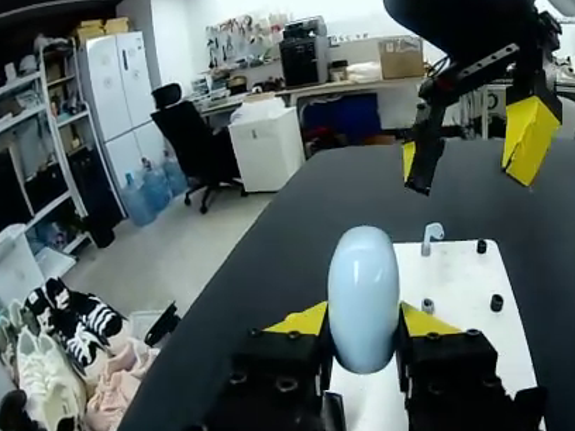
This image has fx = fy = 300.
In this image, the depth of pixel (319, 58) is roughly 233.4 cm.
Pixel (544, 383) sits 12.6 cm from the camera.
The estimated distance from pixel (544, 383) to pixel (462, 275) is 13.3 cm.
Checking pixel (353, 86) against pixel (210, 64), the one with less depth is pixel (353, 86).
